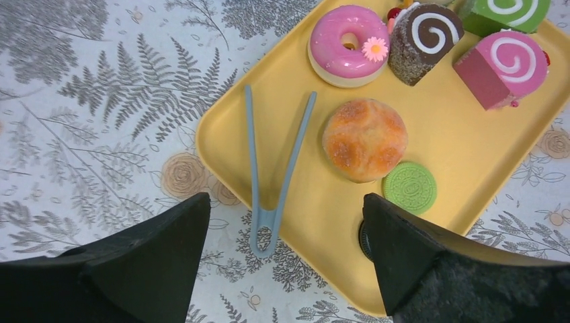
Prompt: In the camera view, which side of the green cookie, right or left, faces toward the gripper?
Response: left

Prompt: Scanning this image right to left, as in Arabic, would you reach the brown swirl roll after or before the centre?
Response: before

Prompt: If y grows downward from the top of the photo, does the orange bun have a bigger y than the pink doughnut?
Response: yes

